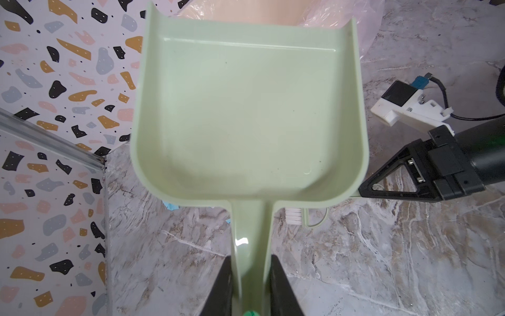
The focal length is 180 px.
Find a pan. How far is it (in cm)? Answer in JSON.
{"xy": [246, 109], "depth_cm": 11.4}
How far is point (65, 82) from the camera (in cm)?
44.4
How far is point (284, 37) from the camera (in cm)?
11.8
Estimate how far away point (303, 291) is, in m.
0.313
